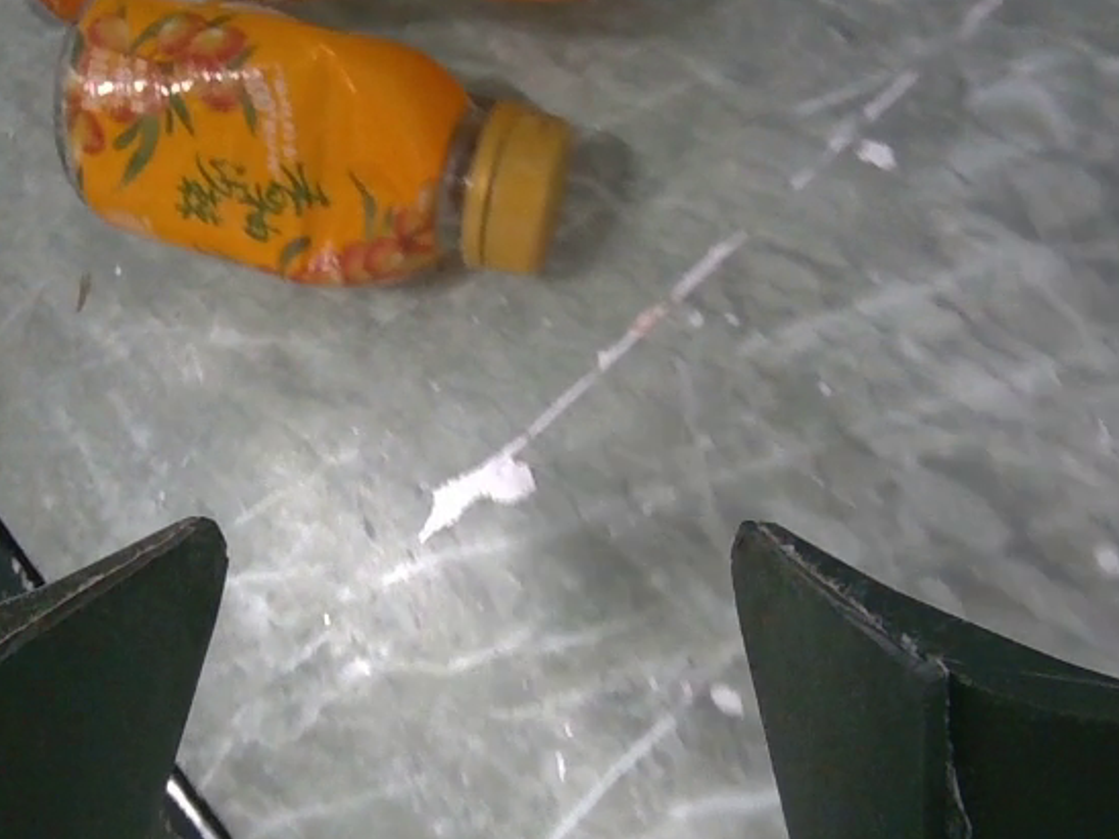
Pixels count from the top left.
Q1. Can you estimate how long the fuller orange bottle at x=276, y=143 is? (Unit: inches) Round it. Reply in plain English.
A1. Judging from the image, the fuller orange bottle at x=276, y=143 is about 5 inches long.

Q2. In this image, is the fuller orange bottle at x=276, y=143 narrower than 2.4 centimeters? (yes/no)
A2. No.

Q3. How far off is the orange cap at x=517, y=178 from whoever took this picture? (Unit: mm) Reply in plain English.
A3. From where the picture was taken, the orange cap at x=517, y=178 is about 200 millimeters away.

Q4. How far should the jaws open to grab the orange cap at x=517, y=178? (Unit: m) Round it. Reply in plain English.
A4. For the orange cap at x=517, y=178, the width is 0.02 meters.

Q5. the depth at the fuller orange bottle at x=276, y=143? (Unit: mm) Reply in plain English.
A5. From the viewpoint of this photo, the fuller orange bottle at x=276, y=143 is 200 millimeters away.

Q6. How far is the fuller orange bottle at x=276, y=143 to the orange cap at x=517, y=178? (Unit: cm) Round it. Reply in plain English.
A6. Measured in 3D, the distance from the fuller orange bottle at x=276, y=143 to the orange cap at x=517, y=178 is 6 centimeters.

